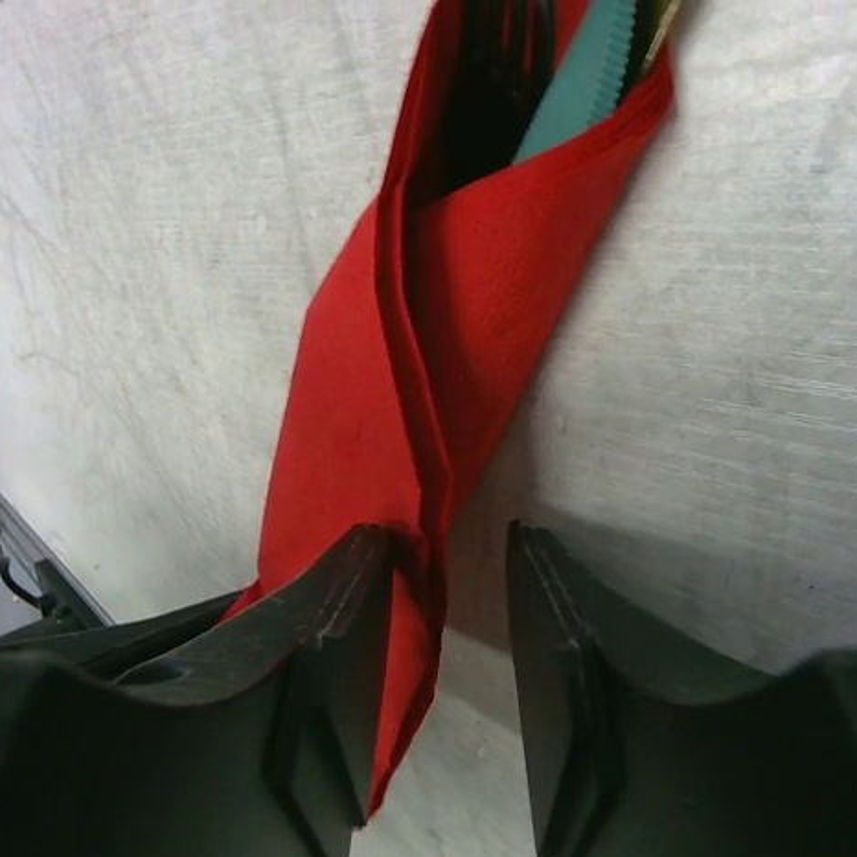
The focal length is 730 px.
Query: Please say distance from gripper finger tip until the utensils at pixel [501, 76].
(A) 12.8 centimetres (B) 8.6 centimetres (C) 5.8 centimetres
Result: B
